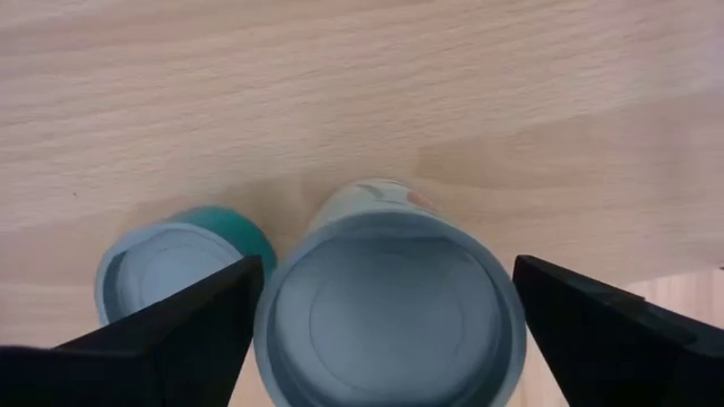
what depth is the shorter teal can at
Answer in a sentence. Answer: The shorter teal can lies at roughly 14.3cm from the camera.
